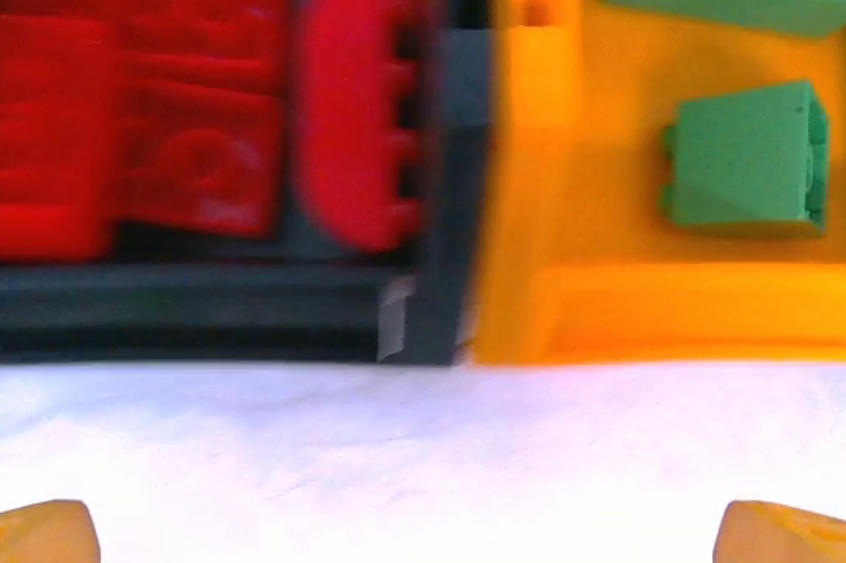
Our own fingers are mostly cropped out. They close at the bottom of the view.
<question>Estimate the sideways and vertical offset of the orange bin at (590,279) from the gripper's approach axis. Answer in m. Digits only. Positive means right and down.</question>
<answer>[0.036, -0.023]</answer>
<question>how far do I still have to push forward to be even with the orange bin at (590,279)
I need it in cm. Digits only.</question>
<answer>4.3</answer>
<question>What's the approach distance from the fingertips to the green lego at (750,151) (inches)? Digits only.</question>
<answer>3.2</answer>
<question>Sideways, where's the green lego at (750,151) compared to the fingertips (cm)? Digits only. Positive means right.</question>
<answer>8.4</answer>
